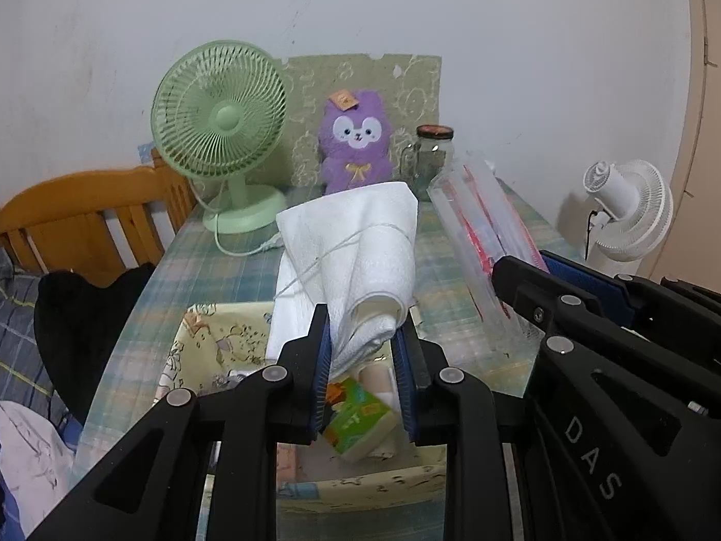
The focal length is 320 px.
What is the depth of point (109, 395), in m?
0.240
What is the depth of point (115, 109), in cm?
51.8
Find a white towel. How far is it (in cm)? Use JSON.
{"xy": [365, 282], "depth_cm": 9.5}
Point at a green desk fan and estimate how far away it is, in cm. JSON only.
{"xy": [219, 105], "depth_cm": 38.4}
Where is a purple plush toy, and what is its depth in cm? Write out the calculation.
Pixel: (353, 138)
Endpoints: (320, 147), (391, 131)
Size in the image = sqrt((391 - 320)**2 + (147 - 131)**2) = 73 px
Real size ~ 14.1 cm
Depth = focal length * real size / size in the image = 320 * 14.1 / 73 = 61.8 cm
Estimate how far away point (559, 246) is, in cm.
46.9
